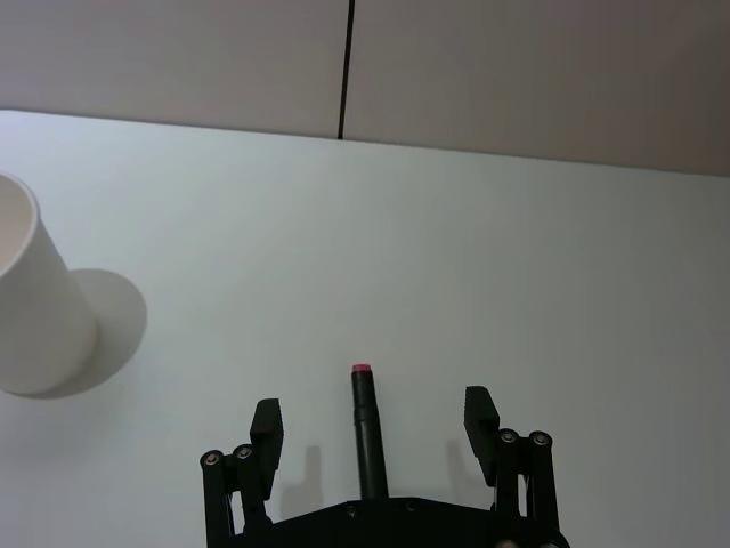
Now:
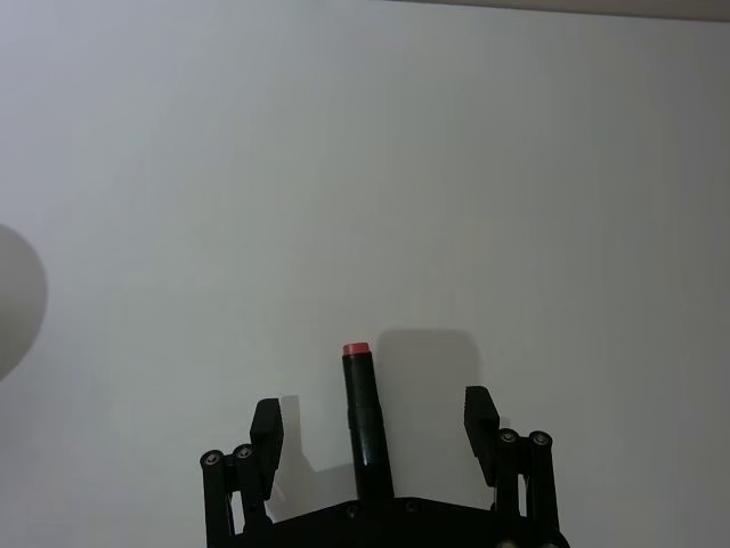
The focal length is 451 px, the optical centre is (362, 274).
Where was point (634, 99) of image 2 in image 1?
[576, 208]
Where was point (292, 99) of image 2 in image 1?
[321, 201]
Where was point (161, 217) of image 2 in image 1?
[222, 277]
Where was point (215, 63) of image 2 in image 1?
[266, 175]
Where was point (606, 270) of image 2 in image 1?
[558, 330]
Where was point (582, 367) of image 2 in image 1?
[541, 404]
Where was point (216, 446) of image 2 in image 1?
hidden
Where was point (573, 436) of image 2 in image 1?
hidden
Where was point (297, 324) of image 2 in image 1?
[318, 359]
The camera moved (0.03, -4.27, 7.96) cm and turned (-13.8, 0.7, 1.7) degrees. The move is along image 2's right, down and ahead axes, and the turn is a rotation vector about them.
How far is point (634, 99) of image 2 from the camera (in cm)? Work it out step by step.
Match in image 1: (576, 208)
Lens distortion: small
With the camera's turn undone = (576, 208) rotated by (13.8, -0.7, -1.7) degrees = (580, 85)
Shift in x = 580 − 634 = -54 px
Pixels from centre = 580 − 362 = 218 px
Depth = (focal length × move right − pixels from centre × move ahead) ÷ shift = (451 × 0.03 − 218 × 7.96) ÷ (-54) = (13.53 − 1735.28) ÷ (-54) = -1721.75 ÷ (-54) = 31.9 cm
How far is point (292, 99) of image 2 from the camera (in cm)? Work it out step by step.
Match in image 1: (321, 201)
Lens distortion: small
With the camera's turn undone = (321, 201) rotated by (13.8, -0.7, -1.7) degrees = (308, 84)
Shift in x = 308 − 292 = 16 px
Pixels from centre = 308 − 362 = -54 px
Depth = (focal length × move right − pixels from centre × move ahead) ÷ shift = (451 × 0.03 − (-54) × 7.96) ÷ 16 = (13.53 − (-429.84)) ÷ 16 = 443.37 ÷ 16 = 27.7 cm
